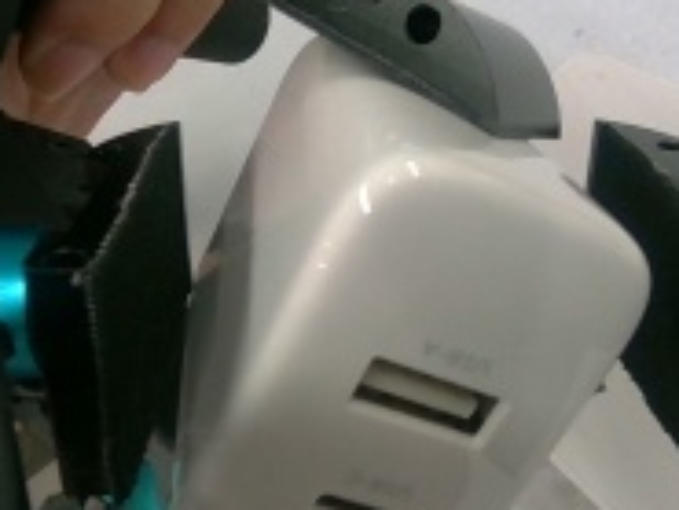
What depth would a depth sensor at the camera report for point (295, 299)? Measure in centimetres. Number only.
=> 5.8
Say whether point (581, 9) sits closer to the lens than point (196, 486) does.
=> No
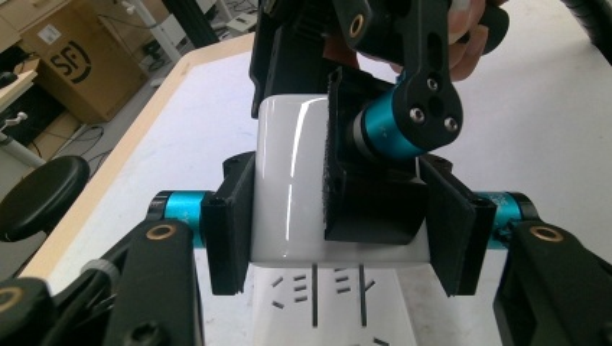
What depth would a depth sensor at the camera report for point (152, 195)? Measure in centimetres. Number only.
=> 34.1
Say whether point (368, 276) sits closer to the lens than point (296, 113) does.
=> No
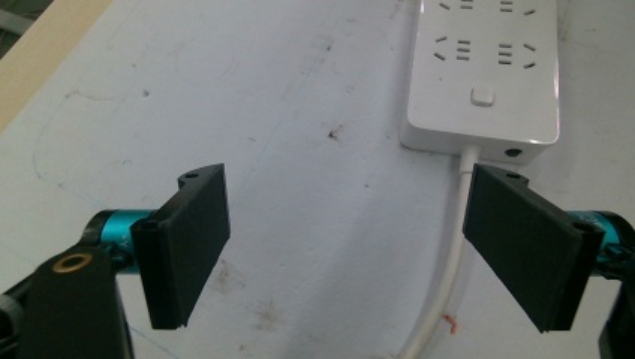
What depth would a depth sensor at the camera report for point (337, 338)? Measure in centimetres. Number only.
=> 18.7
